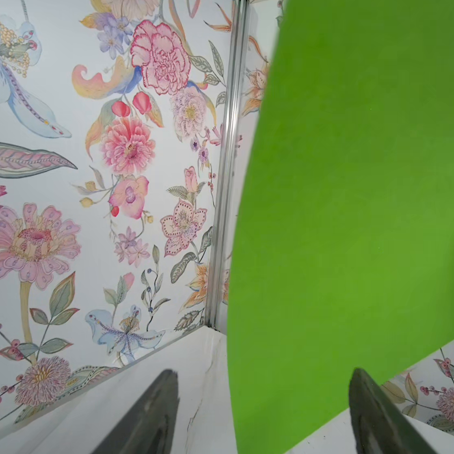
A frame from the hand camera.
### How far must the arm move sideways so the gripper is aligned with the green paper at x=371, y=294? Use a full sentence.
In the left-right direction, the green paper at x=371, y=294 is displaced from the claw by 5.6cm to the right.

### Tell me the along-axis distance from the gripper's tips to the green paper at x=371, y=294. Use a full sentence.
For the fingertips to be even with the green paper at x=371, y=294, the arm must advance 4.7cm.

